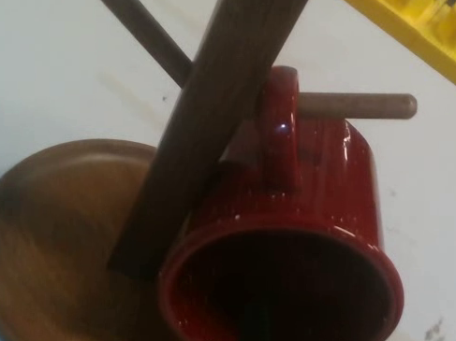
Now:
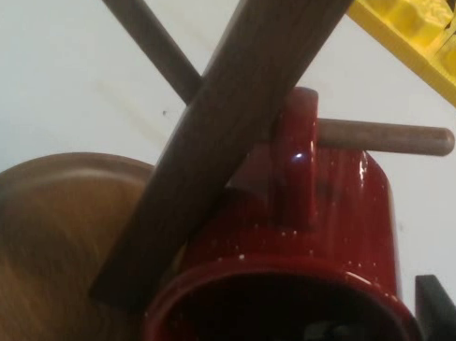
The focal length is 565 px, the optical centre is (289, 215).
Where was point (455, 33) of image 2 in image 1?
[446, 2]
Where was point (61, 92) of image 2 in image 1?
[67, 85]
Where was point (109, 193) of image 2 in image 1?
[118, 175]
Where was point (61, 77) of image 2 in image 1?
[66, 70]
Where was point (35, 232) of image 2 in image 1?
[54, 213]
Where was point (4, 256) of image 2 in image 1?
[29, 235]
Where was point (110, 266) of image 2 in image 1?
[124, 238]
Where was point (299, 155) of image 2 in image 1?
[282, 126]
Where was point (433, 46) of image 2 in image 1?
[424, 16]
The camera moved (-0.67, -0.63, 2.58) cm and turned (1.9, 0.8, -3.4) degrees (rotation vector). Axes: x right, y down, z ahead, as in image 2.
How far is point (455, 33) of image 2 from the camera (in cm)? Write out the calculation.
Match in image 1: (446, 2)
Lens distortion: small
Without the rotation = (446, 2) rotated by (-1.9, -0.8, 3.4) degrees = (447, 33)
Shift in x = 447 - 455 = -8 px, too small to triangulate
Depth: about 95.9 cm
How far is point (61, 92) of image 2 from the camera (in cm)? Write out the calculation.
Match in image 1: (67, 85)
Lens distortion: small
Without the rotation = (67, 85) rotated by (-1.9, -0.8, 3.4) degrees = (67, 91)
Shift in x = 67 - 61 = 6 px, too small to triangulate
Depth: about 33.7 cm
